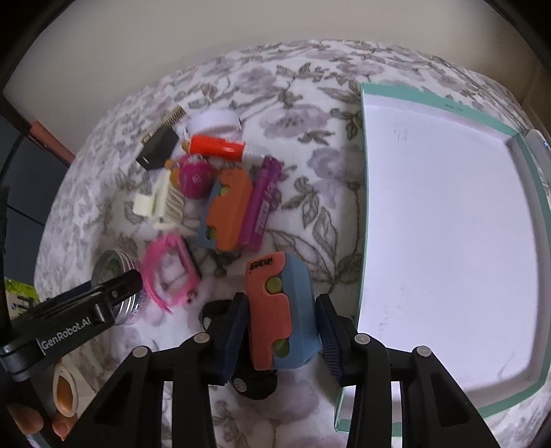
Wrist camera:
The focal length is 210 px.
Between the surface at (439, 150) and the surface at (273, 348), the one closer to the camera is the surface at (273, 348).
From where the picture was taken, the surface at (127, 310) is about 13.7 centimetres away.
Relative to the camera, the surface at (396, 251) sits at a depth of 13.7 centimetres.
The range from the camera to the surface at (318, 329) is 10.6 centimetres.
